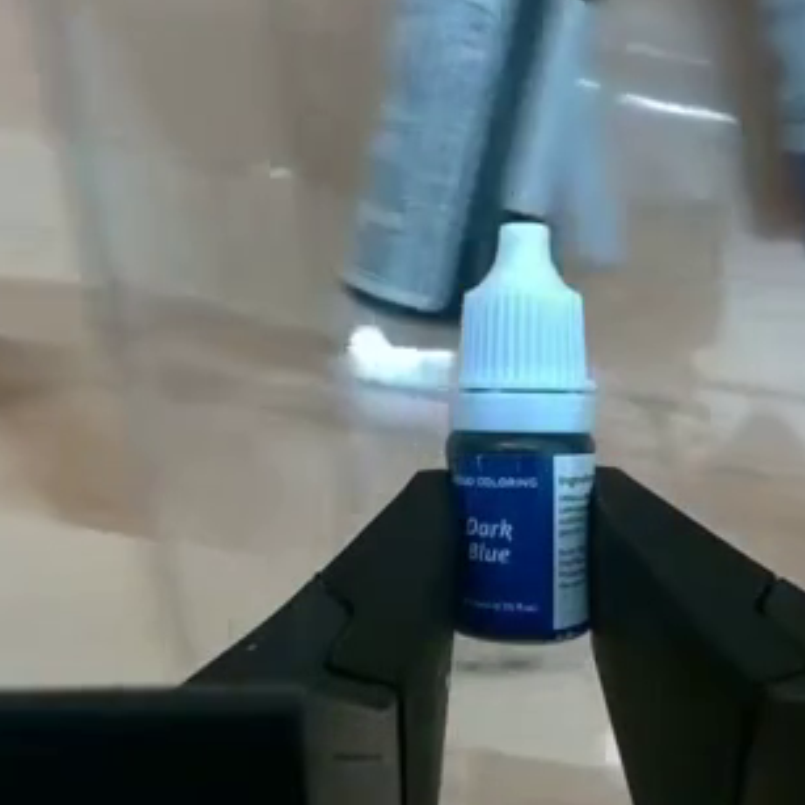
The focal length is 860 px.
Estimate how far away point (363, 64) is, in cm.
17.6
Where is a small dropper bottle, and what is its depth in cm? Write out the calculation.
Location: (520, 441)
Edges: (520, 224), (520, 641)
Apparent size = 641 - 224 = 417 px
True size ~ 4.9 cm
Depth = focal length * true size / apparent size = 860 * 4.9 / 417 = 10.1 cm
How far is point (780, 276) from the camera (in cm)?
18.5
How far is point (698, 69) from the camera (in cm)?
17.5
